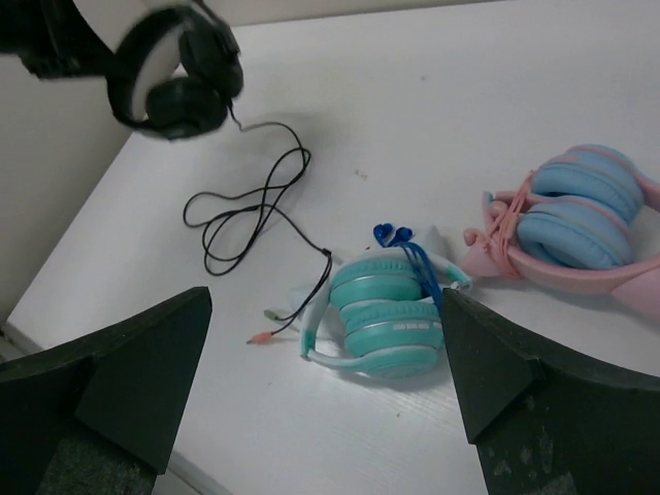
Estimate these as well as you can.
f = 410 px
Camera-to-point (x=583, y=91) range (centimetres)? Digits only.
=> 44.6
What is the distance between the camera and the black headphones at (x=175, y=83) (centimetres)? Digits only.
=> 41.9
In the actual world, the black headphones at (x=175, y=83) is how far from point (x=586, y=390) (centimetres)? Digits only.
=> 45.5
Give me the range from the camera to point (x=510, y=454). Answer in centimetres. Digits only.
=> 8.8
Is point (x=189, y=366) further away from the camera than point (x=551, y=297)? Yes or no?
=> No.
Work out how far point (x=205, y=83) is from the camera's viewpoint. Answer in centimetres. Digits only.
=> 43.1
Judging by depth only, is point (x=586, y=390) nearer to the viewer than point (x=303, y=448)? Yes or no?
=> Yes.
